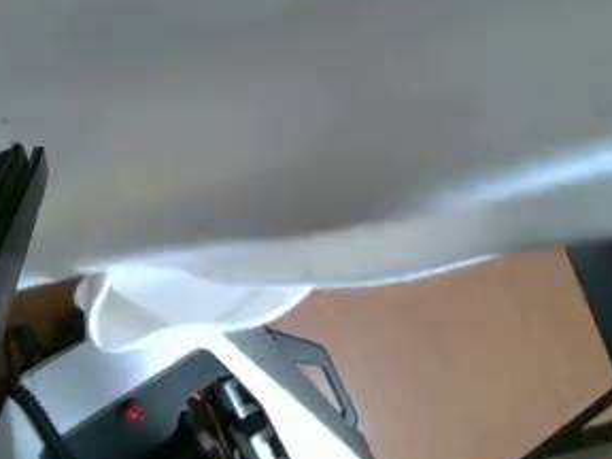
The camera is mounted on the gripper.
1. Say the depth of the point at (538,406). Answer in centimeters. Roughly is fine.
165 centimeters
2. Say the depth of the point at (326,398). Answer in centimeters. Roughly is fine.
114 centimeters
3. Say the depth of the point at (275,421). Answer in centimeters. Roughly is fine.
112 centimeters
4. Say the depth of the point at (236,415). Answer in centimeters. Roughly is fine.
111 centimeters
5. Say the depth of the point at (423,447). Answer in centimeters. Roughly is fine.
150 centimeters
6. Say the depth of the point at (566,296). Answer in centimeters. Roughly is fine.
171 centimeters
